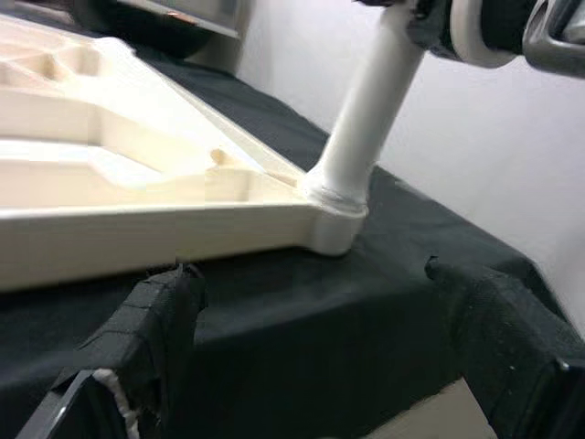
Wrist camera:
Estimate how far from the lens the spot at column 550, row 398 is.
about 6.1 cm
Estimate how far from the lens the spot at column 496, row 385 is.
about 7.4 cm
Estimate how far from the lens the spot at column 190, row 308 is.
about 9.4 cm
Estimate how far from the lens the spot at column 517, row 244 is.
about 50.4 cm
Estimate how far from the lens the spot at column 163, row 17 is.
about 86.3 cm
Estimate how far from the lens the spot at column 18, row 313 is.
about 15.9 cm
